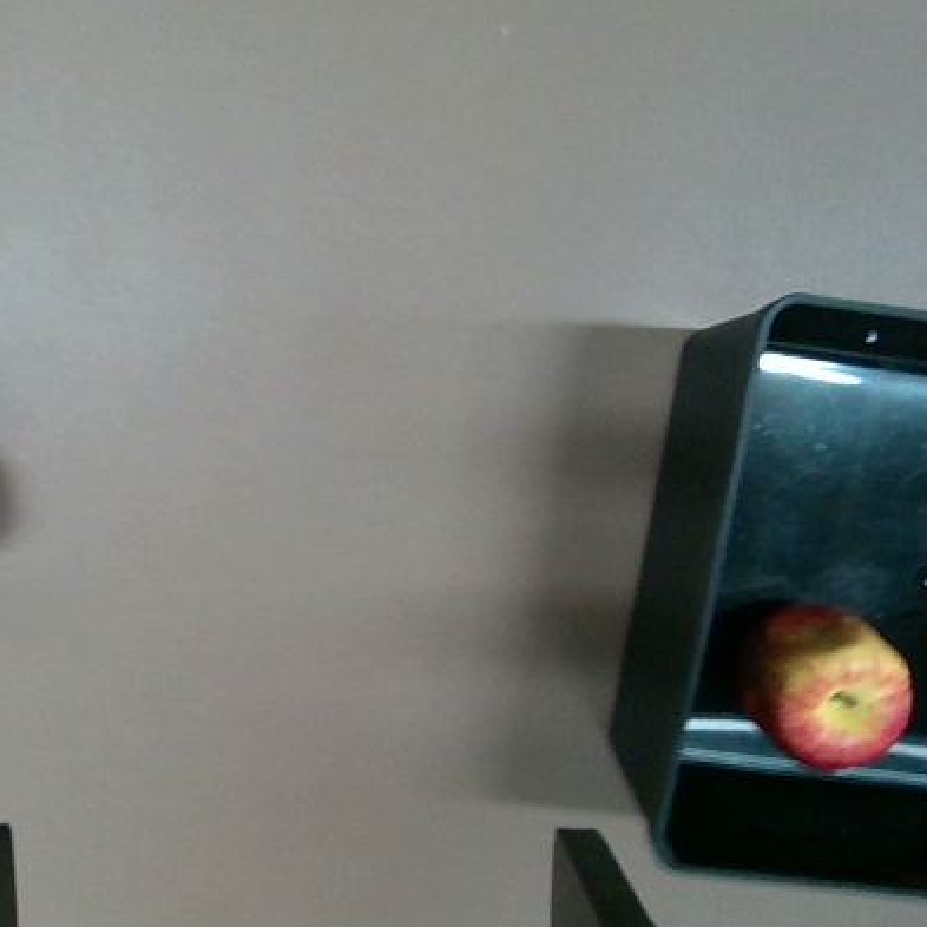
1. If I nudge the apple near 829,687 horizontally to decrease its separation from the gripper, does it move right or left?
left
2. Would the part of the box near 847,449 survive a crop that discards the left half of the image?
yes
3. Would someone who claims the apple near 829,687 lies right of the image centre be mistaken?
no
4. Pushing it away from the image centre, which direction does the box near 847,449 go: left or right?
right
